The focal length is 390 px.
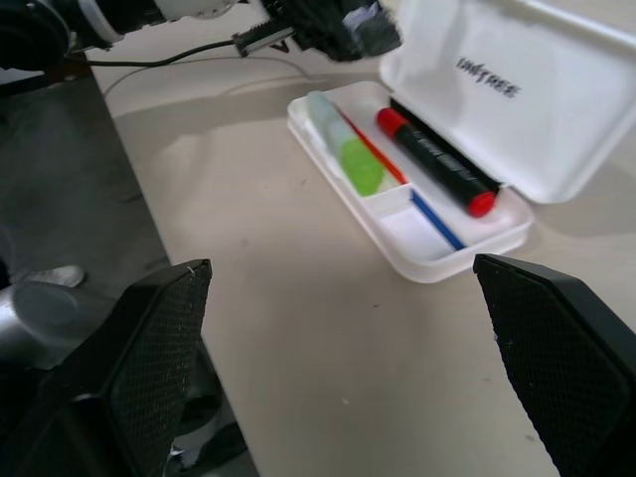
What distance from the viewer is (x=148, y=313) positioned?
0.220 feet

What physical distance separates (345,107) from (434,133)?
9.4 centimetres

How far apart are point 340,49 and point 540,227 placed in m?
0.159

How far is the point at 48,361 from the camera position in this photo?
1.159 ft

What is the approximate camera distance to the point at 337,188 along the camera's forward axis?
27.3 centimetres

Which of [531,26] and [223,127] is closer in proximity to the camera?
[531,26]

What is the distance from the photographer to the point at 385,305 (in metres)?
0.210

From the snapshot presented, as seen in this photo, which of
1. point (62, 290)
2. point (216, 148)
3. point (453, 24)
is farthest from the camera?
point (62, 290)

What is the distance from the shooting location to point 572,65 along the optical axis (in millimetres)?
209

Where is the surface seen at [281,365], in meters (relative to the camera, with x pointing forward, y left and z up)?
(0.191, 0.015, -0.063)

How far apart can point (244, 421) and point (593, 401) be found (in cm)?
14.8

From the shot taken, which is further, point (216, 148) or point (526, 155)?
point (216, 148)

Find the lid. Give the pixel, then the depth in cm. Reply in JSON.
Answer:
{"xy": [517, 95], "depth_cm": 23.8}

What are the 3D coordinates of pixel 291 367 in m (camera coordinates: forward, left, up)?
(0.190, 0.011, -0.064)

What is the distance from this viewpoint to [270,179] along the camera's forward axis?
11.45 inches

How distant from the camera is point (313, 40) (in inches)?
9.22

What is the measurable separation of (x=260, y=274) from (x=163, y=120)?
0.210m

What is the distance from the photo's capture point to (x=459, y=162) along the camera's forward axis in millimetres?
260
